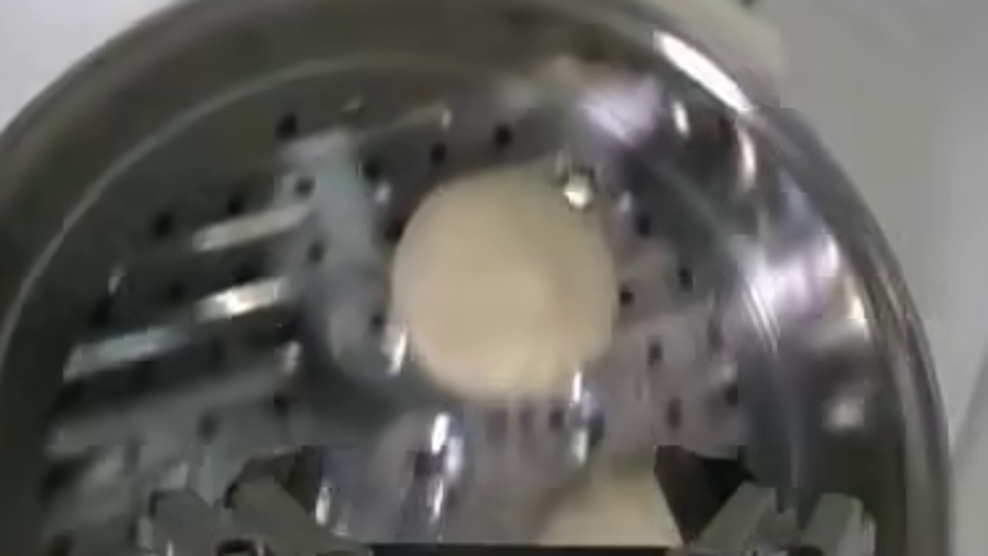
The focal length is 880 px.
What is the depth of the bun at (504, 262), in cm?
27.9
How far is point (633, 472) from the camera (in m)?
0.302
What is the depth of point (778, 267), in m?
0.297
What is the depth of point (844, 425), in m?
0.280
